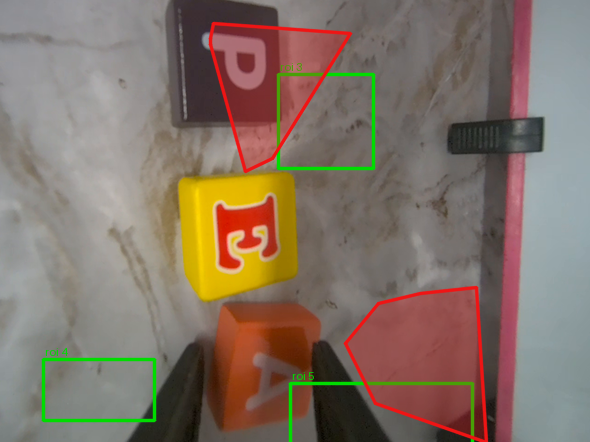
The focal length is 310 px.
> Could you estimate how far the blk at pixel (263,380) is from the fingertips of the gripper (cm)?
0.5 cm.
